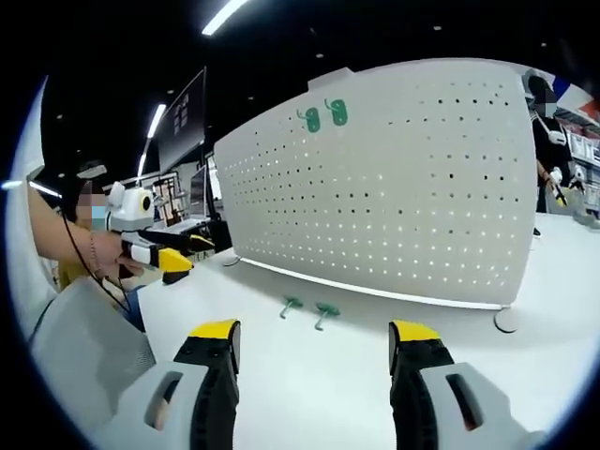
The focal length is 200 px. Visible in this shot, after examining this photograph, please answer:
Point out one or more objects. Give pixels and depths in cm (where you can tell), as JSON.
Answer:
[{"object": "person", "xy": [80, 234]}, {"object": "white table", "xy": [319, 394], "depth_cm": 16.4}, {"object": "white pegboard mounting plate", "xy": [403, 178], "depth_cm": 25.0}]

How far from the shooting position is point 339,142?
11.40 inches

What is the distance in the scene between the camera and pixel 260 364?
0.706 ft

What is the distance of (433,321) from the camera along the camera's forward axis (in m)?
0.234

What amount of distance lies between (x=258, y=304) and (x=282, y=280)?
0.092 metres

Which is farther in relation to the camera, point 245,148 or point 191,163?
point 191,163

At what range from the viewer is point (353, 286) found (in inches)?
14.21

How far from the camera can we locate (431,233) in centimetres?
24.8

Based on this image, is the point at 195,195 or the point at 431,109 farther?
the point at 195,195

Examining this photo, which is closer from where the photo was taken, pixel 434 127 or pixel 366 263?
pixel 434 127

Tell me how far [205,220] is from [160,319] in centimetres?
55.2

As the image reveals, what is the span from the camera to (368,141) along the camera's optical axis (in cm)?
26.2

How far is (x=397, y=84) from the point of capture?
0.667 ft

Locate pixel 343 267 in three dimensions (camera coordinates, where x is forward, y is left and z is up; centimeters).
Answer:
(36.2, -6.0, -6.9)

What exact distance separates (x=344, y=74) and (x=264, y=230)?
2.956 m

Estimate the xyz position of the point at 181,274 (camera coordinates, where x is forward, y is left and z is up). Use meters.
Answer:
(0.502, 0.396, -0.133)

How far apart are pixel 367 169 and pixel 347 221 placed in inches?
3.71

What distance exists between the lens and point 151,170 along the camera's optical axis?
415.3 cm
